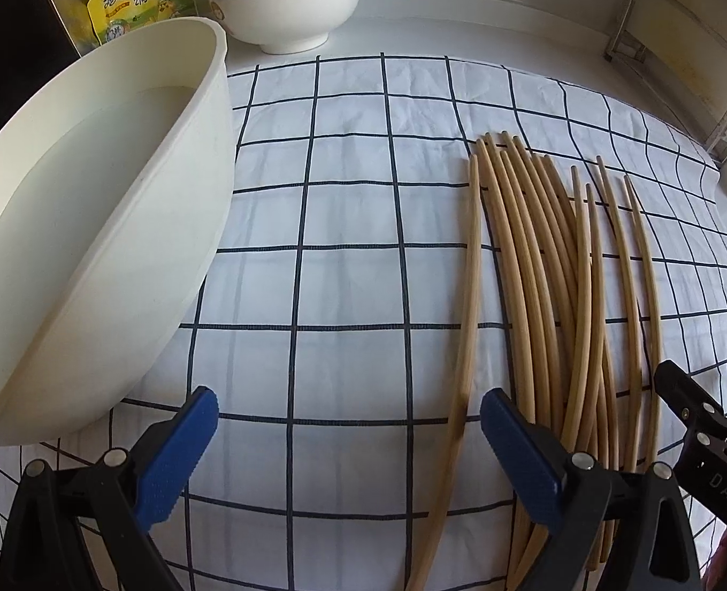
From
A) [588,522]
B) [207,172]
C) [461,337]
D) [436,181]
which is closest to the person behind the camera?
[588,522]

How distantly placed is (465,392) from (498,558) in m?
0.079

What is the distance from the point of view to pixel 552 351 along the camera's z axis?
128mm

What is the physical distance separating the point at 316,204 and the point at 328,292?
1.92 inches

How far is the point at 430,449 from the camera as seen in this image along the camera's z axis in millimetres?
117

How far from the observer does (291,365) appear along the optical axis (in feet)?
0.428

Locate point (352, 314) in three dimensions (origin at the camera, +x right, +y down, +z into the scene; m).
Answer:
(-0.005, 0.008, 0.139)

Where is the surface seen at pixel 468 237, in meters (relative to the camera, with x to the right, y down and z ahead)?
(0.051, -0.028, 0.152)

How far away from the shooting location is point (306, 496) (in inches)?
4.33

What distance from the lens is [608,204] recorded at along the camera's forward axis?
0.168 m

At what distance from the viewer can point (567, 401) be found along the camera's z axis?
118 mm

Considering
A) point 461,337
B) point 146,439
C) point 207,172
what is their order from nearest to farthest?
point 146,439 → point 207,172 → point 461,337

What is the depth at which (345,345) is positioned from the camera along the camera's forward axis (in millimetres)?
134

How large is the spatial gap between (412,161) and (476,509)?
176 mm

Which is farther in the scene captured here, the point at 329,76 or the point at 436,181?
the point at 329,76

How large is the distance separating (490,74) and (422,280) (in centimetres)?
17.4

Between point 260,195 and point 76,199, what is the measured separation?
0.421ft

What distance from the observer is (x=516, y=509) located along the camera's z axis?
105 millimetres

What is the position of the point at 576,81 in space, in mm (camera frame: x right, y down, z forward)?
(233, -230, 240)

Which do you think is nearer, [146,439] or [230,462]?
[146,439]

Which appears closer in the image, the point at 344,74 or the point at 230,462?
the point at 230,462

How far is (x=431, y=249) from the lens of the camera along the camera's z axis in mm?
151

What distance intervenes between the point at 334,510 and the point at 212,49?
223 millimetres
